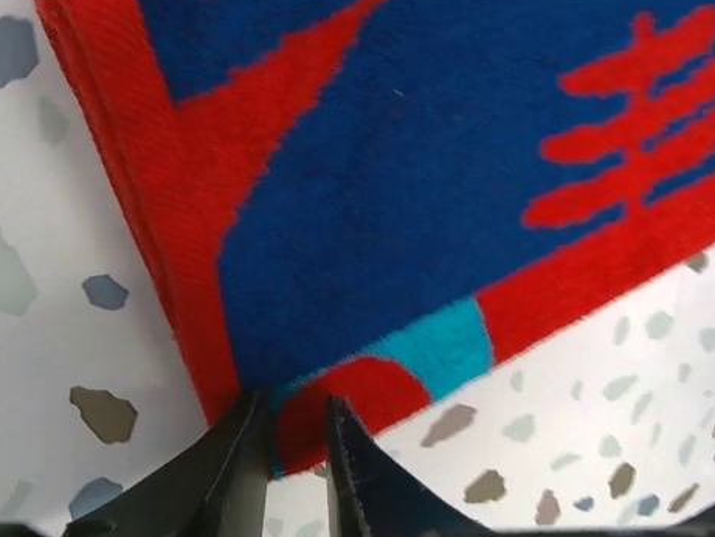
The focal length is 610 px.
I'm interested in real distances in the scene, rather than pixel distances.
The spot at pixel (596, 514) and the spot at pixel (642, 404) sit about 53 millimetres from each other.
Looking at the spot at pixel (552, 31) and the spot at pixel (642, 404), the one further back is the spot at pixel (642, 404).
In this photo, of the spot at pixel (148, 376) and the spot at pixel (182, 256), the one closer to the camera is the spot at pixel (182, 256).
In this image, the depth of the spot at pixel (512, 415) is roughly 206 millimetres.
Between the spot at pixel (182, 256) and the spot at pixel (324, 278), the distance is 32 millimetres.
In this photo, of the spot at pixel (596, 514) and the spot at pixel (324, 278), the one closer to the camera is the spot at pixel (324, 278).
